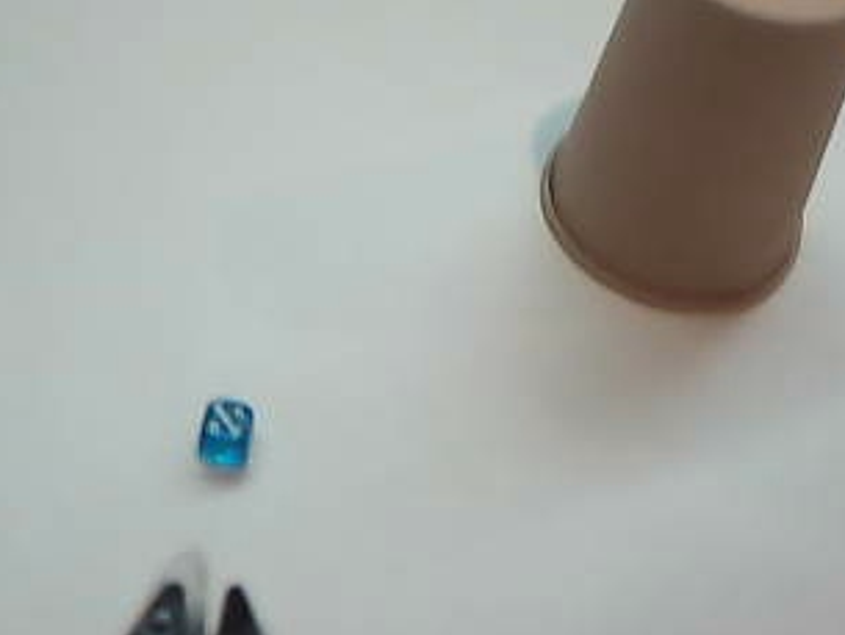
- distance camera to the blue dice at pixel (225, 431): 0.292 meters
